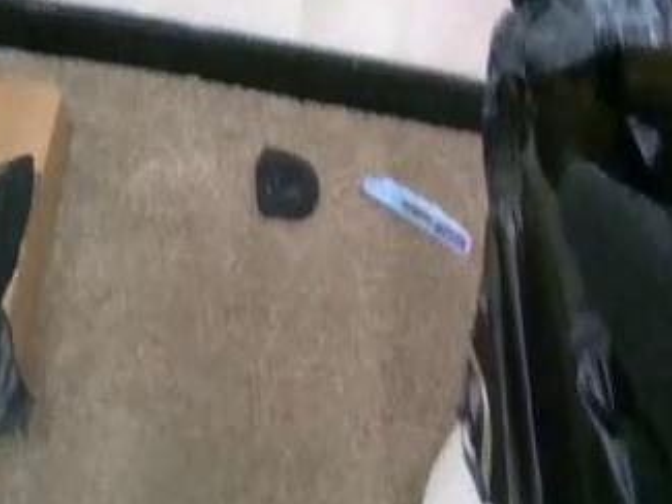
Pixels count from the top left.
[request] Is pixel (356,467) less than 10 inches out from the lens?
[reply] No.
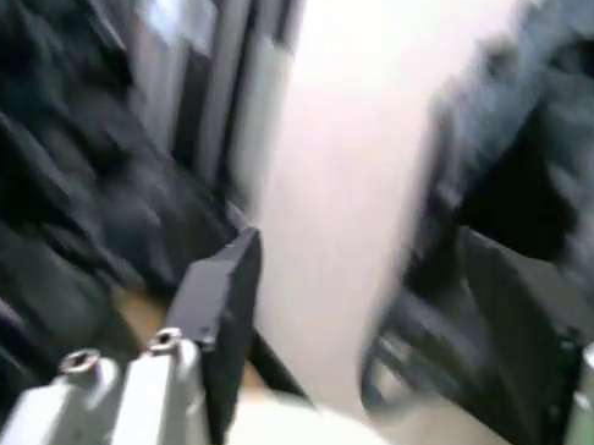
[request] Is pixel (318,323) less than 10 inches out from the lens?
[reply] No.
